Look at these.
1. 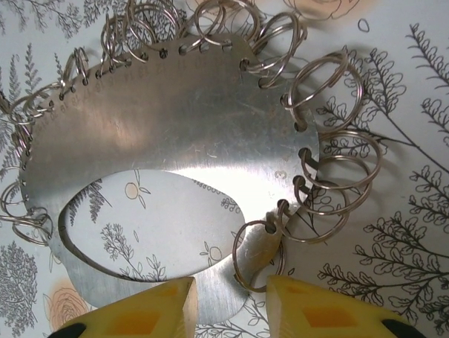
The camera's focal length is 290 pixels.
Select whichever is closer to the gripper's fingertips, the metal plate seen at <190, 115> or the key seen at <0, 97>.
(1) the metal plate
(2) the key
(1)
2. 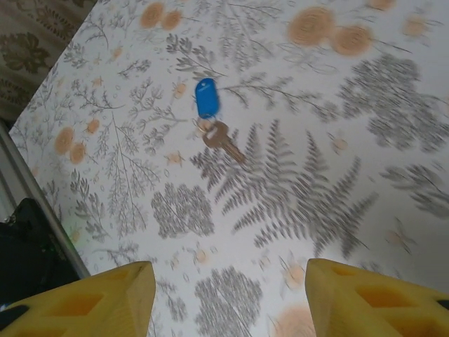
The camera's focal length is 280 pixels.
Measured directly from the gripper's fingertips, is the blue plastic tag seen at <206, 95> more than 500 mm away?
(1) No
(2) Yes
(1)
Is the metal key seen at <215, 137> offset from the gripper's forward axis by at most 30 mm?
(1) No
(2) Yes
(2)
